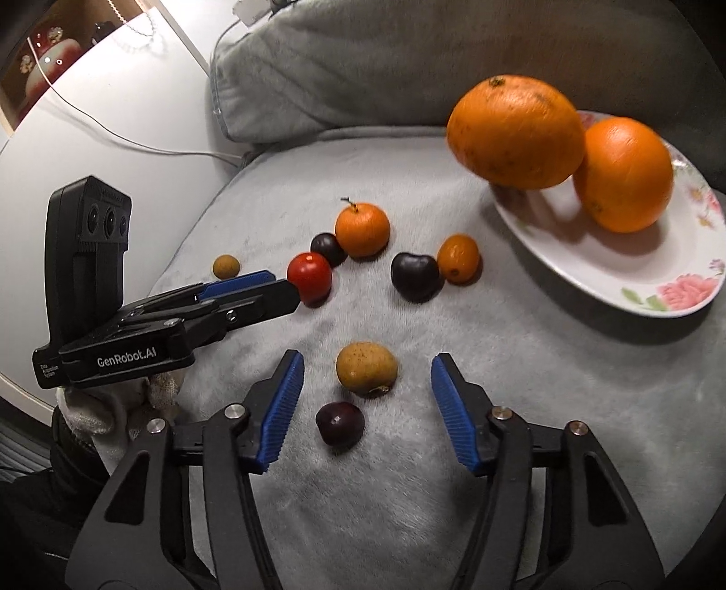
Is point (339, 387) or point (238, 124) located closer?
point (339, 387)

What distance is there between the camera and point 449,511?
8.7cm

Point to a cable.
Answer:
(97, 124)

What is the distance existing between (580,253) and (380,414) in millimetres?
135

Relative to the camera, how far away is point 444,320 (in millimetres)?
143

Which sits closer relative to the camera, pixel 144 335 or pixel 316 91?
pixel 144 335

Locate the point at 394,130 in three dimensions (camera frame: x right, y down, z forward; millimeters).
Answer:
(33, -173, 274)

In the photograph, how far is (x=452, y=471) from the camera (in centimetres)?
9.8

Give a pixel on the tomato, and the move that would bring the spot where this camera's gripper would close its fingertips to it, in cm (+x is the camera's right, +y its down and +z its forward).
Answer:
(309, 277), offset (-3.6, -4.2, 4.2)

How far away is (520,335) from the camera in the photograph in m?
0.12

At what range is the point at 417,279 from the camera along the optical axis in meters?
0.15

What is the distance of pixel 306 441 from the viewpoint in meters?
0.13

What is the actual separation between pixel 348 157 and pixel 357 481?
291mm

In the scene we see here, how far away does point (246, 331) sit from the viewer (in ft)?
0.66

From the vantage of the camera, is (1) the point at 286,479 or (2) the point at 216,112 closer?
(1) the point at 286,479

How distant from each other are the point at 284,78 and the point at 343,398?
1.187 ft

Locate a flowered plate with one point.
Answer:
(658, 291)

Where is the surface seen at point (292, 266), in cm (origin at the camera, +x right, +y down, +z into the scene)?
(-4.6, -1.3, 17.5)

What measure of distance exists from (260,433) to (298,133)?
1.254 feet

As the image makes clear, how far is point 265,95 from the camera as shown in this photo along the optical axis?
12.22 inches

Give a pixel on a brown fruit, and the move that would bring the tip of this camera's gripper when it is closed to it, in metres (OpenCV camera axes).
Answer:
(366, 372), offset (0.000, 0.003, -0.005)

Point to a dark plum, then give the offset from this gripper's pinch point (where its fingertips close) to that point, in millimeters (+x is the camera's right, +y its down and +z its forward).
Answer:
[340, 422], offset (-12, 25, -13)
